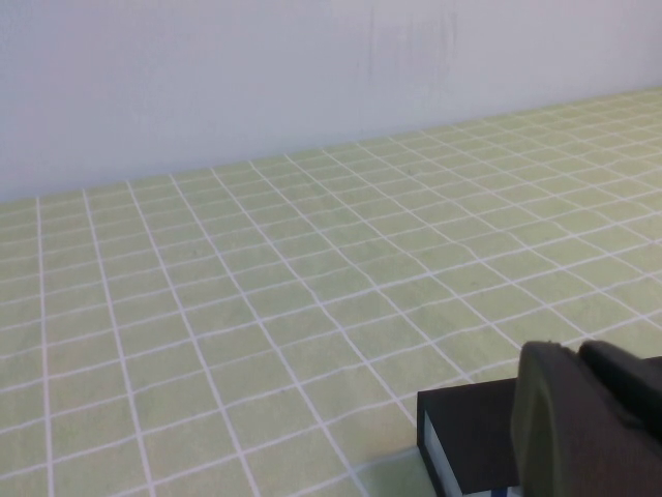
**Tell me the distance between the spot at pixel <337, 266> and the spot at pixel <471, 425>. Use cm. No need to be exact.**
25cm

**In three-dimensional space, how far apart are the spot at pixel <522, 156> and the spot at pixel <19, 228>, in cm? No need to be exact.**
57cm

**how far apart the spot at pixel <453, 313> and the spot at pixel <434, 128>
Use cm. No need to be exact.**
47cm

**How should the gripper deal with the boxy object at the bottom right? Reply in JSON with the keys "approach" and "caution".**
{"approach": "Line the fingers up with two opposite sides before closing them gently.", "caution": "Part of the object is out of view, so check its full shape before gripping."}

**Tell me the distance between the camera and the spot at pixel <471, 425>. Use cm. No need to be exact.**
31cm

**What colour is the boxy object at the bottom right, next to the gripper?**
Its top is black.

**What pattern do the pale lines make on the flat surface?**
A grid of squares

